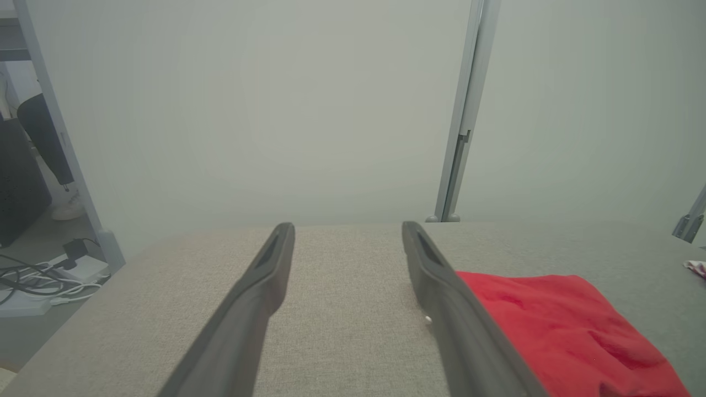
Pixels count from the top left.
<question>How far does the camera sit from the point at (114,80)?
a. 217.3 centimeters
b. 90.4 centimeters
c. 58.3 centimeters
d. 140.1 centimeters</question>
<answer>c.</answer>
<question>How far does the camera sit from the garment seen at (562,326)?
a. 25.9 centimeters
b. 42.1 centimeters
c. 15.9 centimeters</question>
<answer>a.</answer>
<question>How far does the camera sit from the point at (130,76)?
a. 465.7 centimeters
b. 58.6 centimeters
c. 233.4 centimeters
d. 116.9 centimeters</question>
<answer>b.</answer>
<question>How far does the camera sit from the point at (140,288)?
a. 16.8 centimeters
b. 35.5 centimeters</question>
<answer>b.</answer>
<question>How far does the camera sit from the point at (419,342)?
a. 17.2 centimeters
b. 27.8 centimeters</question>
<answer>b.</answer>
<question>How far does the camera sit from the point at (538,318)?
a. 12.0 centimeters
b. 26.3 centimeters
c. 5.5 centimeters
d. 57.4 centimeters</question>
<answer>b.</answer>
